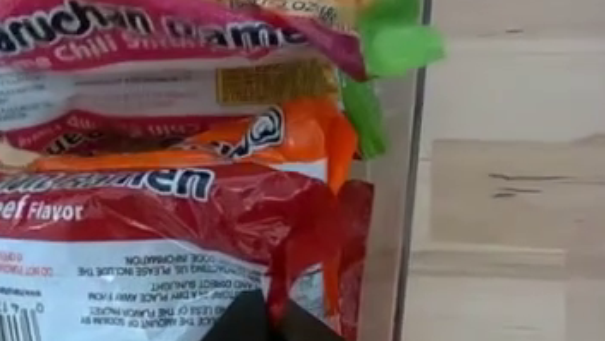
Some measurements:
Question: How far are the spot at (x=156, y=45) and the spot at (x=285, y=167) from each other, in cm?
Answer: 4.3 centimeters

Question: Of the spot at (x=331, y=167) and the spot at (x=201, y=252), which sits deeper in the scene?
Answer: The spot at (x=331, y=167)

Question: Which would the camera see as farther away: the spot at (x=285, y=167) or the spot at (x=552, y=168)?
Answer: The spot at (x=552, y=168)

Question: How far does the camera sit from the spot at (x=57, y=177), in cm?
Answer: 13.1 centimeters

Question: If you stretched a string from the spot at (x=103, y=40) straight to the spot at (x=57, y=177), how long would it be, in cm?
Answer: 3.5 centimeters

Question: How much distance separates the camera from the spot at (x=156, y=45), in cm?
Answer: 13.5 centimeters

